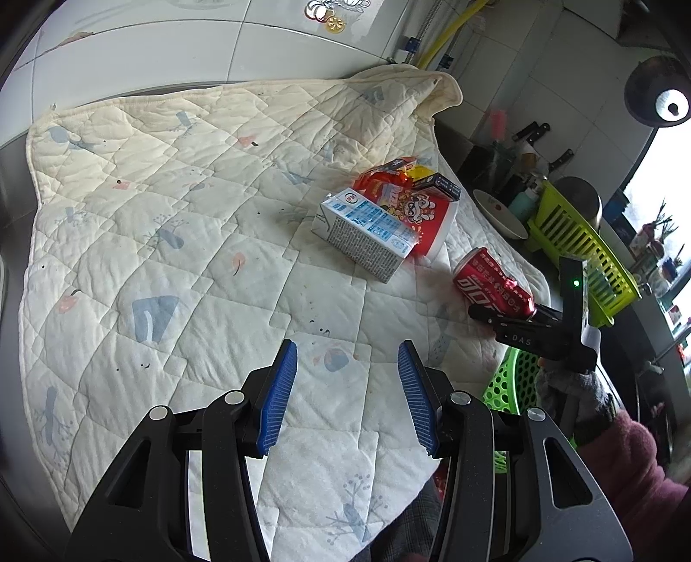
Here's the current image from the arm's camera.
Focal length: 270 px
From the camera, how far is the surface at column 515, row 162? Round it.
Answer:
About 67 cm.
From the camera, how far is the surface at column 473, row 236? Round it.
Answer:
About 45 cm.
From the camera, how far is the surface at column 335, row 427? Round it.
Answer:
About 17 cm.
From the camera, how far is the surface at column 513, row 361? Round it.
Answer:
About 34 cm.
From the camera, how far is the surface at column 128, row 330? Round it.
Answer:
About 15 cm.
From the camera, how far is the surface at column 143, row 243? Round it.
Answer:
About 21 cm.
